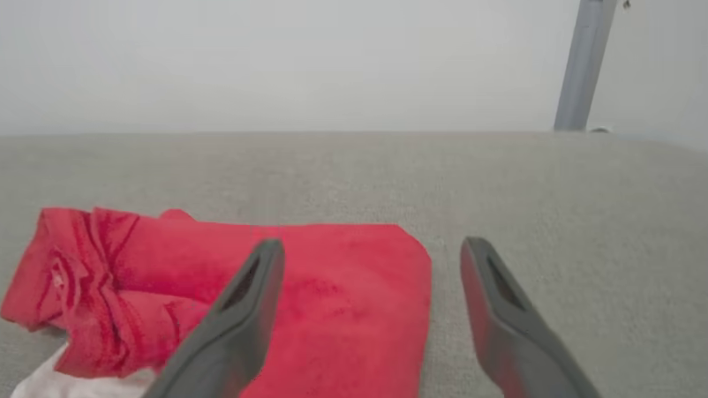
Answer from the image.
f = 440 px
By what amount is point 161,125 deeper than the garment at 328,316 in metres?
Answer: The extra depth of point 161,125 over the garment at 328,316 is 0.490 metres.
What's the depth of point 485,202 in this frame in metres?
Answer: Seen from the camera, point 485,202 lies at a depth of 0.324 metres.
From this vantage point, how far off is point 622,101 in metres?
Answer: Looking through the camera, point 622,101 is about 0.596 metres away.
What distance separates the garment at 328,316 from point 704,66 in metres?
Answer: The straight-line distance between the garment at 328,316 and point 704,66 is 0.645 metres.
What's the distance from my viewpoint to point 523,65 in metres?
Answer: The range from the camera to point 523,65 is 0.582 metres.
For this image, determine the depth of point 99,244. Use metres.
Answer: The distance between the lens and point 99,244 is 0.247 metres.
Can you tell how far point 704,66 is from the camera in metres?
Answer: Point 704,66 lies at roughly 0.557 metres from the camera.
